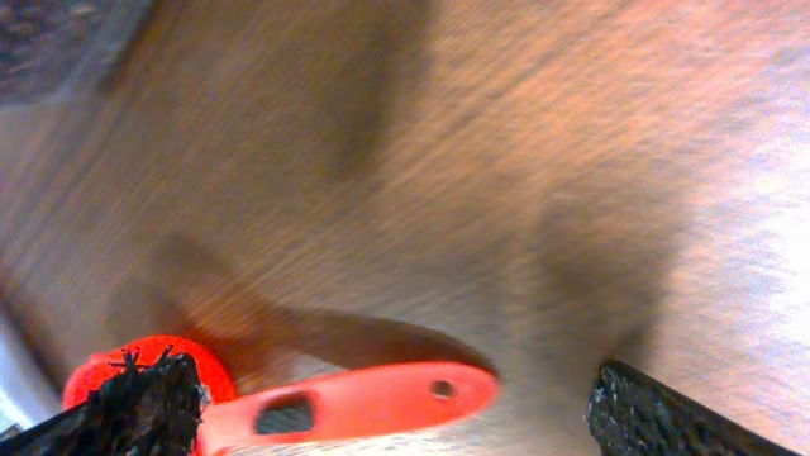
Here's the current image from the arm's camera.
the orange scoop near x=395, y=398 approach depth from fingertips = 14 millimeters
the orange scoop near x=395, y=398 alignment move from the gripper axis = left 2 millimeters, down 22 millimeters
